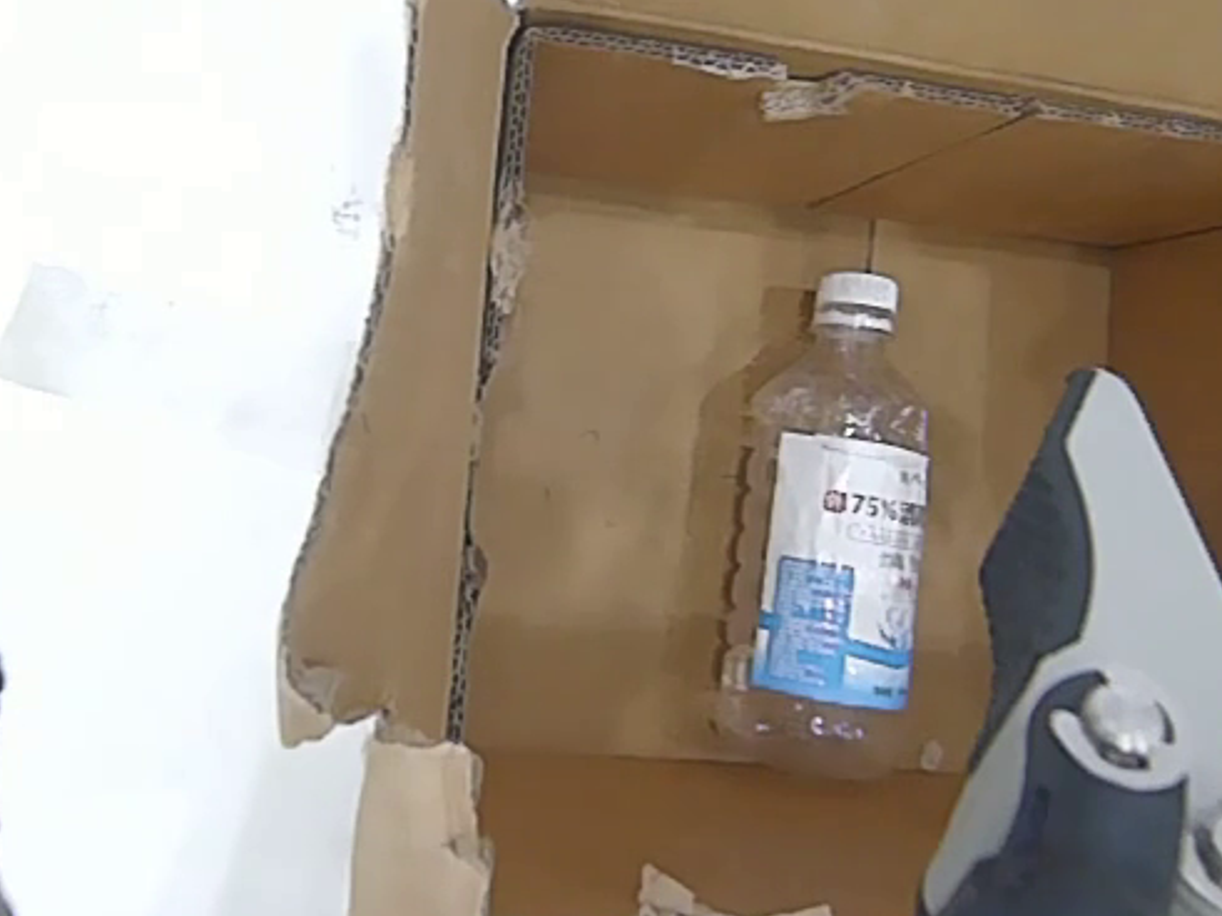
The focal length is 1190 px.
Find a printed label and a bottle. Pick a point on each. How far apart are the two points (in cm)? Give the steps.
Printed label: pixel (837, 616), depth ≈ 40.9 cm
Bottle: pixel (837, 444), depth ≈ 42.0 cm
Gap across the image ≈ 5.8 cm
Depth gap = 42.0 - 40.9 = 1.1 cm
Total distance = √(gap across the image² + depth gap²) = √(5.8² + 1.1²) = 5.9 cm
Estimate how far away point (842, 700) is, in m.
0.406
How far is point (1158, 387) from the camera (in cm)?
46.9
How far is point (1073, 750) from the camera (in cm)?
7.8
